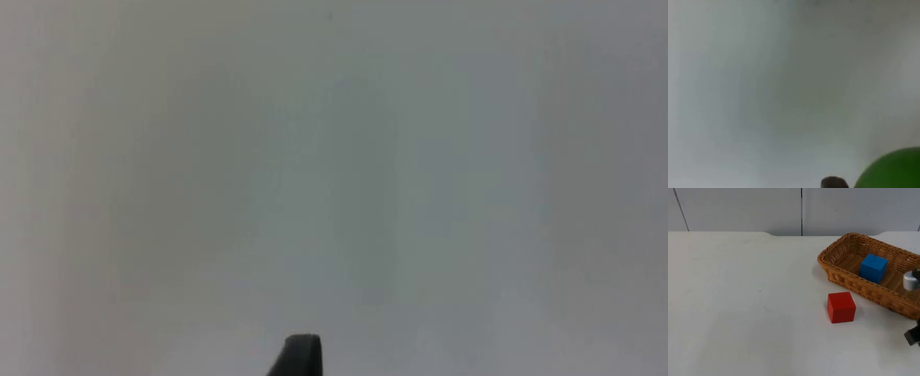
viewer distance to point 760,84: 158 millimeters.
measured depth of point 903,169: 108 millimeters.
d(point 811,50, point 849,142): 45 millimeters.
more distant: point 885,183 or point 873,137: Point 873,137.
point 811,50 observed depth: 160 millimeters.
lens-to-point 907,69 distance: 166 millimeters.
